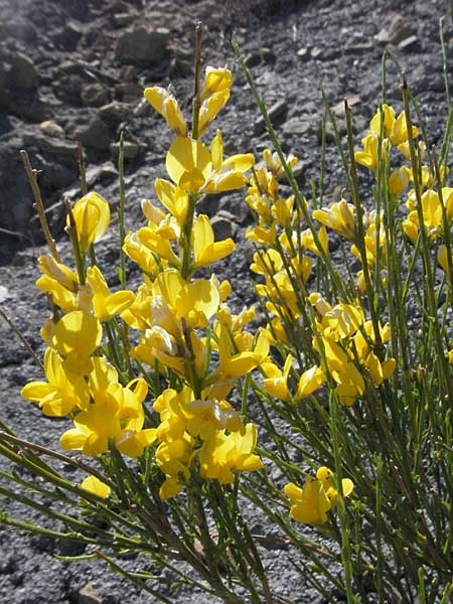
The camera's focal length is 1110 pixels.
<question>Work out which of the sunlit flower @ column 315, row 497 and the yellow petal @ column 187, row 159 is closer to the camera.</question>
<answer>The yellow petal.</answer>
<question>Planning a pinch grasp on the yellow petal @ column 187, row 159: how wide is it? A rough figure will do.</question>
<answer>1 cm.</answer>
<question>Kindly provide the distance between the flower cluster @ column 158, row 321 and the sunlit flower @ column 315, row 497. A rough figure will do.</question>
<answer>8 cm.</answer>
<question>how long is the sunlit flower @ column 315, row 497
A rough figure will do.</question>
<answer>2 cm.</answer>
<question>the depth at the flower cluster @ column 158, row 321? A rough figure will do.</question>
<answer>25 cm.</answer>
